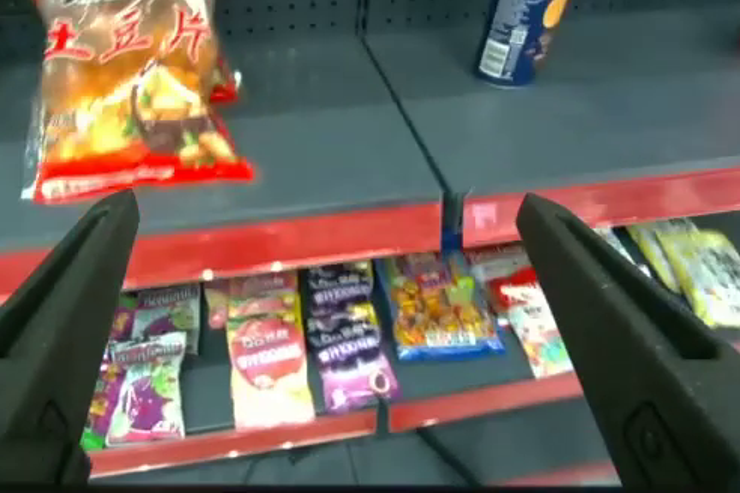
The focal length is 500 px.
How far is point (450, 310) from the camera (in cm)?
75.7
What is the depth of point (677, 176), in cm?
41.8
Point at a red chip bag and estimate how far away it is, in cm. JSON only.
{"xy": [128, 80], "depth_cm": 38.2}
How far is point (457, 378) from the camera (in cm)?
72.0
